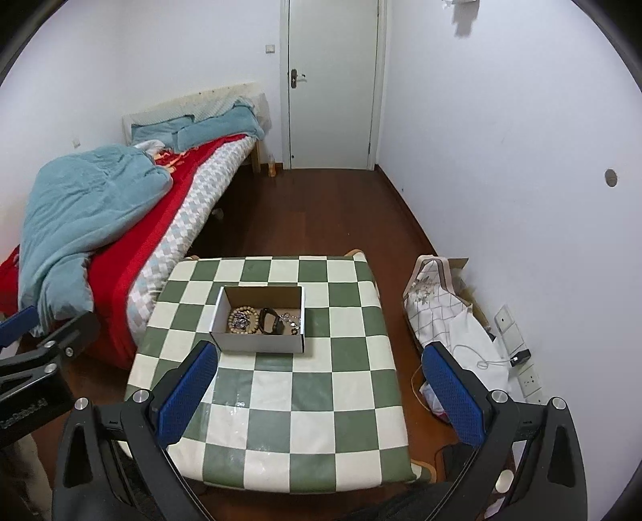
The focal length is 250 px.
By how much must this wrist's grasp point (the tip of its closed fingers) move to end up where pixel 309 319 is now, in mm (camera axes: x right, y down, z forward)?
(-23, 67, 410)

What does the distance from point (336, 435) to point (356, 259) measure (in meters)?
0.463

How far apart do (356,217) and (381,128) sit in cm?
109.7

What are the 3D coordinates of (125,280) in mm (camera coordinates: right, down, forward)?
(-543, 22, 537)

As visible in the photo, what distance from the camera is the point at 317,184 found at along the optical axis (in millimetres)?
2101

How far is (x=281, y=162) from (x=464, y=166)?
1.833 meters

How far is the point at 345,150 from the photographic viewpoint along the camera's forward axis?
2.248 m

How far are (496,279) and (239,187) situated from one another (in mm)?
2054

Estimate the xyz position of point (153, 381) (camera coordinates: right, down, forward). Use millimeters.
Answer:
(-349, 230, 397)

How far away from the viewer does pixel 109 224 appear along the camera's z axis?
0.624 meters

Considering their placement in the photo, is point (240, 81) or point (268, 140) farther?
point (268, 140)

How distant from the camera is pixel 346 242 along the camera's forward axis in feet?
4.881

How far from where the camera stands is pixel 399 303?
1154mm

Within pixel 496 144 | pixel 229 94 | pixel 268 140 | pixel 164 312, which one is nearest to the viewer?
pixel 164 312

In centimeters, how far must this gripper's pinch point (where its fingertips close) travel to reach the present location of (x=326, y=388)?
34.7

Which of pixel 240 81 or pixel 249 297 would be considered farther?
pixel 240 81

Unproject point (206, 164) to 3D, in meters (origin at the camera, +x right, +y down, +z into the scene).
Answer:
(-0.647, -0.620, 1.217)

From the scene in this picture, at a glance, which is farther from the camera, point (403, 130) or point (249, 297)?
point (403, 130)

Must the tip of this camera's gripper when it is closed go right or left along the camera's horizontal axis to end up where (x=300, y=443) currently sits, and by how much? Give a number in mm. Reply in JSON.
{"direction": "left", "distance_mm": 33}

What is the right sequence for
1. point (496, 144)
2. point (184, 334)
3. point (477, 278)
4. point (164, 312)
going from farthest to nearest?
point (477, 278)
point (496, 144)
point (164, 312)
point (184, 334)

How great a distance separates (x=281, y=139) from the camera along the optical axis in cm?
213.2

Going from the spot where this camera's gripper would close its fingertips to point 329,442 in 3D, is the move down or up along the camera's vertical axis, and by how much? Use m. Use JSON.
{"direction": "down", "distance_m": 0.252}

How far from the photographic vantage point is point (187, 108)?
1710 millimetres

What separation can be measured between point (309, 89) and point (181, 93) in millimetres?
1243

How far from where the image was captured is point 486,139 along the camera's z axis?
29.08 inches

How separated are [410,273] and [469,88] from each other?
1039 mm

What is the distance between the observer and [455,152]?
0.989m
